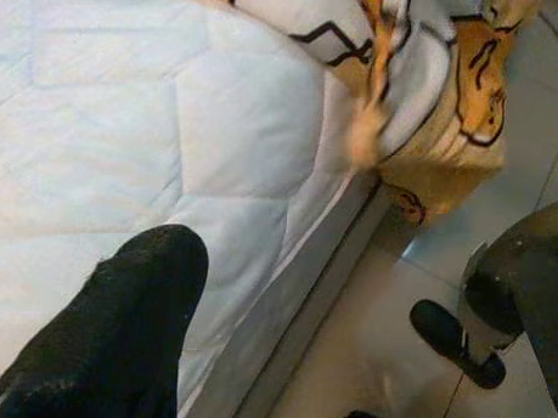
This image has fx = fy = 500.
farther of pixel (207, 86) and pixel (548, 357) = pixel (207, 86)
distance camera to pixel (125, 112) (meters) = 0.337
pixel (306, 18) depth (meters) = 0.362
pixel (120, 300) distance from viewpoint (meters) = 0.073
